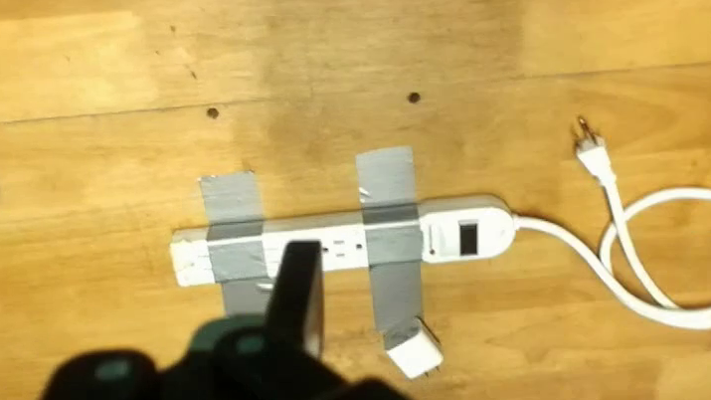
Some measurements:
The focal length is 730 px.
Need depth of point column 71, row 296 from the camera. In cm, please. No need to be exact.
About 67 cm.
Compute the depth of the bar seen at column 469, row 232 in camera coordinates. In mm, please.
About 611 mm.
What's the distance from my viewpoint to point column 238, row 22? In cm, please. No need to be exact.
About 56 cm.
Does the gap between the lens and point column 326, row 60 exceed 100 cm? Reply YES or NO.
NO.
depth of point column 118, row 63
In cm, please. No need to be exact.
About 57 cm.
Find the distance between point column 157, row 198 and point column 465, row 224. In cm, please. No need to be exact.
About 26 cm.
